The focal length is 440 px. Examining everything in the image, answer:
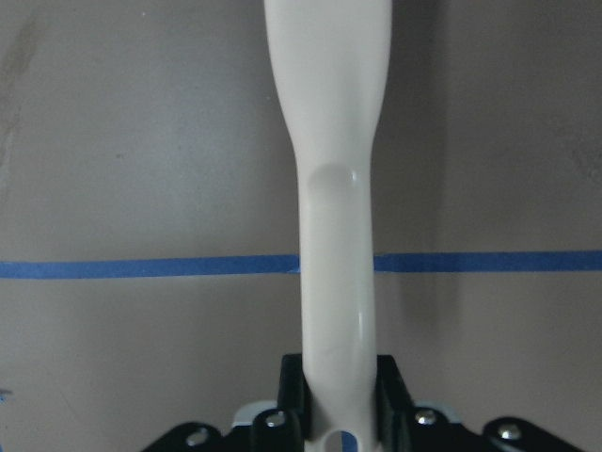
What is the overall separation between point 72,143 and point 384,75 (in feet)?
0.516

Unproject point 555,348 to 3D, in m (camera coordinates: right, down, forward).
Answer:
(0.122, 0.060, 0.217)

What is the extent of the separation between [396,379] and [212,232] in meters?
0.122

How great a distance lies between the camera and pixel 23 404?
0.281 meters

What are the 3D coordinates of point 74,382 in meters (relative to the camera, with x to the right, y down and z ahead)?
(-0.142, 0.094, 0.268)

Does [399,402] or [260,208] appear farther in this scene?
[260,208]

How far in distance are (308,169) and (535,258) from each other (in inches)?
4.94

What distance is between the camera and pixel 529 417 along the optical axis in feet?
0.757

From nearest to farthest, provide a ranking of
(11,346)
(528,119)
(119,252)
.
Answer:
(528,119) < (119,252) < (11,346)

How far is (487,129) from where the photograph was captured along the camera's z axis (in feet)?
0.606

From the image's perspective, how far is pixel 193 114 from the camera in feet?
0.661

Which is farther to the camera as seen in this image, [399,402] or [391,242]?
[391,242]

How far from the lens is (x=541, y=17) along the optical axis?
0.168 meters

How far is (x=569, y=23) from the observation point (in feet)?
0.551

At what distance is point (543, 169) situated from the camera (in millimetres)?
188

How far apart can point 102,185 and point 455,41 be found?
0.176 m

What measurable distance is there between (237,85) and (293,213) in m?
0.063

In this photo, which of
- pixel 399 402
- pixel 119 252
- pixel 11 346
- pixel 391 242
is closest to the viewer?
pixel 399 402

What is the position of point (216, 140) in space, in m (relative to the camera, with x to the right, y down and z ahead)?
(-0.043, -0.040, 0.204)

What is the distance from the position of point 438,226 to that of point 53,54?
19.3 centimetres

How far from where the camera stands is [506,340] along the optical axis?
21.8cm

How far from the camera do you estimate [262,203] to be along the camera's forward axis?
212mm
